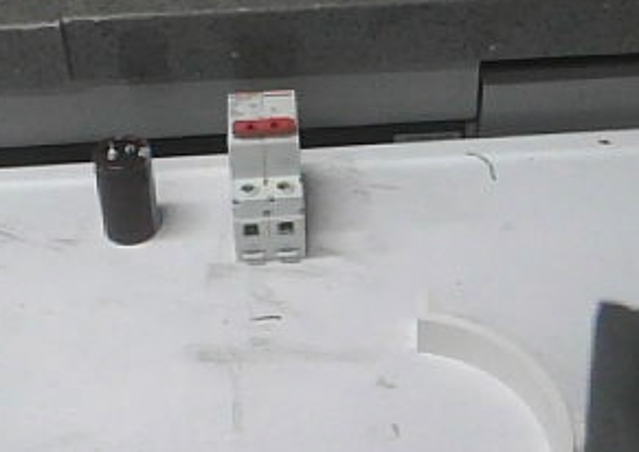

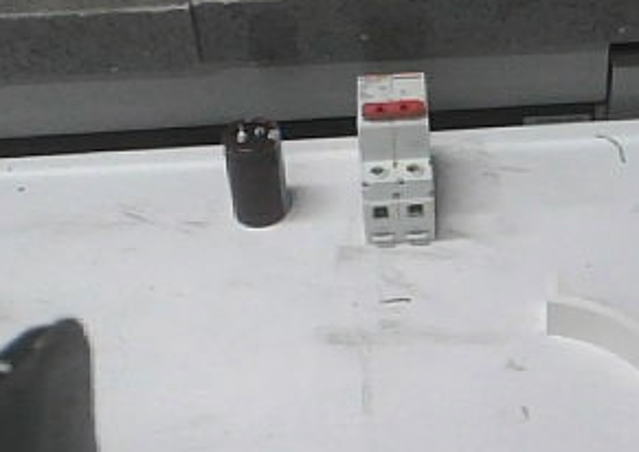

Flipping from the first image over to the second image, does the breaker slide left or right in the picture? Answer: Right
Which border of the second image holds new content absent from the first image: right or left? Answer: Left
